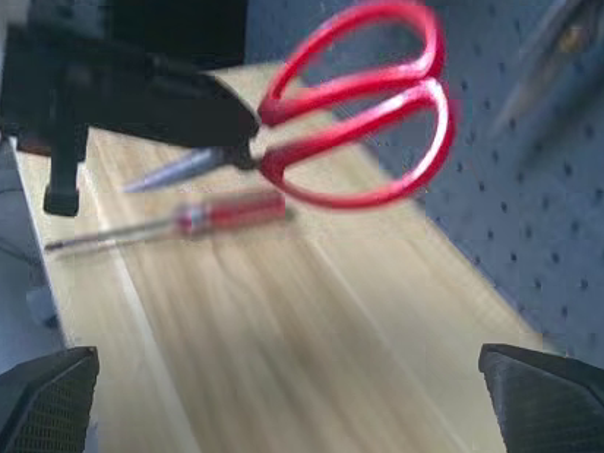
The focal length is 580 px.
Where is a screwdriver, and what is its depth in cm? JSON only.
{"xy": [249, 208], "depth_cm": 45.8}
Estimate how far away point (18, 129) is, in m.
0.227
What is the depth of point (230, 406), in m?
0.354
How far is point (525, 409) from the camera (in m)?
0.089
